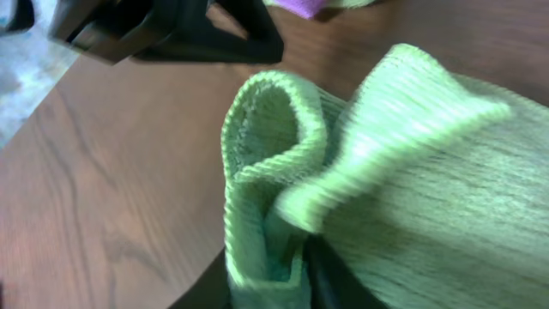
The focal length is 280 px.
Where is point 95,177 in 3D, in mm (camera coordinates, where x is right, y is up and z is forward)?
(-221, -30, 346)

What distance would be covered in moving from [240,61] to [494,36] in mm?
167

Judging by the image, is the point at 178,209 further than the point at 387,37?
Yes

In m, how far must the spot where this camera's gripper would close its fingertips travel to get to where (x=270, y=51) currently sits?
0.105

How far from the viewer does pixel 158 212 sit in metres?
0.264

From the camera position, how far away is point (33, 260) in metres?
0.338

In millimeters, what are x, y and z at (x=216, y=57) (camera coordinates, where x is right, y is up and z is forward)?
(-25, 43, 125)

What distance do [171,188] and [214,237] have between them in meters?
0.077

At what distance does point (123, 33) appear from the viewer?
0.330 feet

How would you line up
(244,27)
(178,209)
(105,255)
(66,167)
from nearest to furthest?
(244,27) → (178,209) → (105,255) → (66,167)

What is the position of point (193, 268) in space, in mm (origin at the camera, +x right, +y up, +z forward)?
(-62, -90, 218)

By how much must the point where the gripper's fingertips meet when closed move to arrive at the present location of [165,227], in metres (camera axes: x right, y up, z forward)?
(-0.096, -0.032, 0.156)

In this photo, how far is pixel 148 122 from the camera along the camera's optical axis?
338 millimetres

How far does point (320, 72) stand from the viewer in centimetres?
23.7

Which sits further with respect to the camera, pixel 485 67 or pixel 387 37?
pixel 387 37

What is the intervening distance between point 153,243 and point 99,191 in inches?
5.14

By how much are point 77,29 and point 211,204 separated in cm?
16.2

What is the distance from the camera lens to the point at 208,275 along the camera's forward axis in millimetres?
66

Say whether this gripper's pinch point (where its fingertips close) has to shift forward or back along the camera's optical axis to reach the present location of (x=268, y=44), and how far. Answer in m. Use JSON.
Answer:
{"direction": "forward", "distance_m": 0.054}

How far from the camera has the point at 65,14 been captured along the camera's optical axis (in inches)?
3.65

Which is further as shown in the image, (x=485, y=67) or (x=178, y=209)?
(x=178, y=209)

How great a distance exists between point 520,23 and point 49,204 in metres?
0.525

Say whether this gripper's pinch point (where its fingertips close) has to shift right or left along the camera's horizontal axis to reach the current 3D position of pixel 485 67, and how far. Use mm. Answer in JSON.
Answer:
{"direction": "right", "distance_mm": 134}

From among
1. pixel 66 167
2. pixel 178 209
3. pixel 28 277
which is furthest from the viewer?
pixel 66 167

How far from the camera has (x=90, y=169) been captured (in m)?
0.361

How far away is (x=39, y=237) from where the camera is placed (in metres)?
0.355

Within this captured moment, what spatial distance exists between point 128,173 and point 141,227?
78 mm
